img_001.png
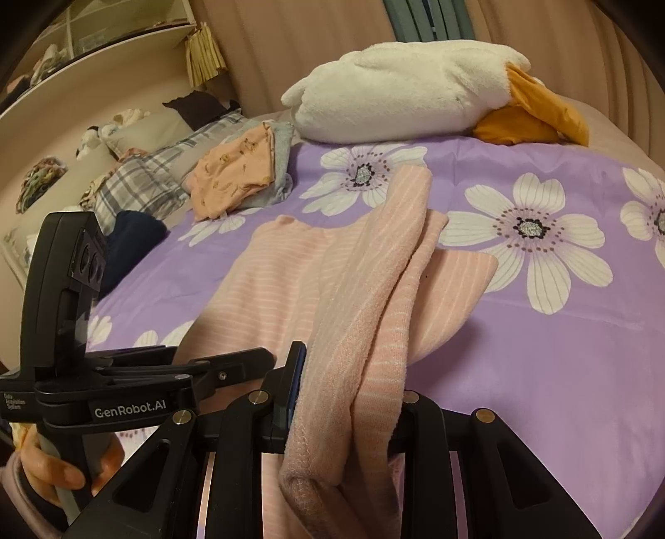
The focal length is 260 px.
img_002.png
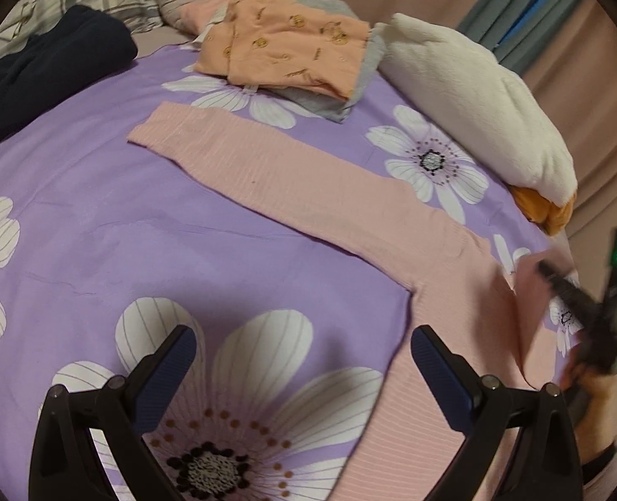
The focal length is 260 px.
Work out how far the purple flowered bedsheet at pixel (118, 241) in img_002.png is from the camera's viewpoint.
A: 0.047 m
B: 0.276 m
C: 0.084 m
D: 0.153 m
D
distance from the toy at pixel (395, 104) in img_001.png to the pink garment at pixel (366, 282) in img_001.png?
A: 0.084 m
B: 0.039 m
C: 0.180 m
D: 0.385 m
D
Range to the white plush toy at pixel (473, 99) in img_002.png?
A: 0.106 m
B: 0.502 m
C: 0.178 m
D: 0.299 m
D
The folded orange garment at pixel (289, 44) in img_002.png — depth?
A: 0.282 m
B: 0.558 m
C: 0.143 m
A
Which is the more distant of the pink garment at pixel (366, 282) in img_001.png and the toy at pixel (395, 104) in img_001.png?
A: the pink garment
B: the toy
B
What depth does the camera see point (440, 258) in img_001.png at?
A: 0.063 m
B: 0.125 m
B
